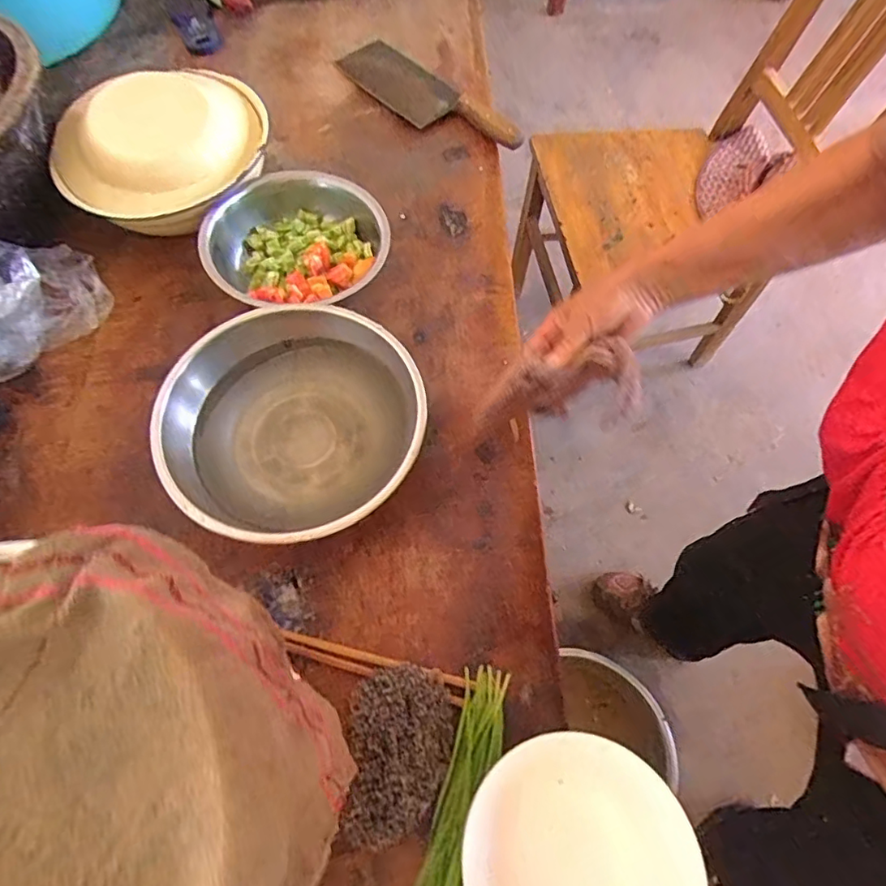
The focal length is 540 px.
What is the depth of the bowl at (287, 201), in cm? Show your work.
Endpoints: (197, 238), (390, 238)
Physical size ≈ 21.5 cm
Apparent size = 390 − 197 = 193 px
Distance = focal length × physical size ÷ apparent size = 540 × 21.5 ÷ 193 = 60.2 cm
